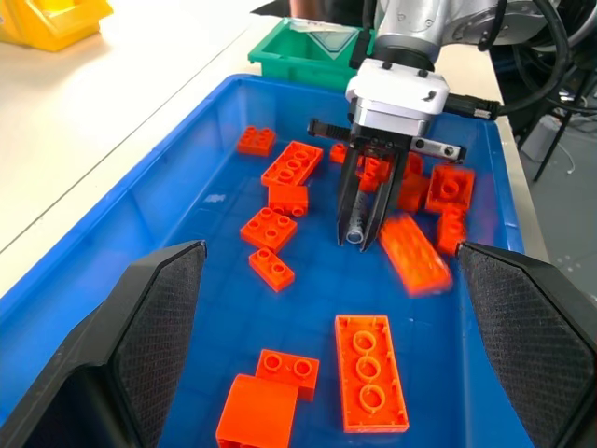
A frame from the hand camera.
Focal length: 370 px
- Looking at this photo, is the spot at (273, 404) farther from the camera than the spot at (149, 243)? Write 1 for yes and 0 for no.
- 0
- Looking at this photo, is the spot at (352, 302) farther from the camera than the spot at (52, 91)? Write 1 for yes and 0 for no.
- 0
- Looking at this photo, is the spot at (451, 285) farther from the camera than the spot at (433, 223)? Write 1 for yes and 0 for no.
- 0
- Please determine how far apart the spot at (273, 404) and the spot at (313, 315) are. Use m.
- 0.069 m
- Depth reading at the spot at (313, 315), in m?
- 0.222 m
- Any idea how far the spot at (149, 243) is from the spot at (451, 285), in m?
- 0.198 m
